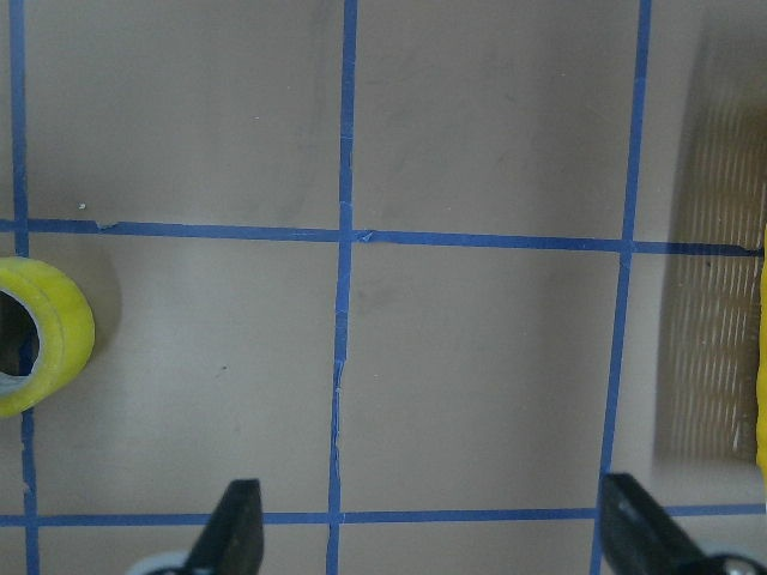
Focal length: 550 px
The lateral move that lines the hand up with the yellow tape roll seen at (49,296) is 248 millimetres left.
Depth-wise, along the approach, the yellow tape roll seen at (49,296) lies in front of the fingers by 231 millimetres.
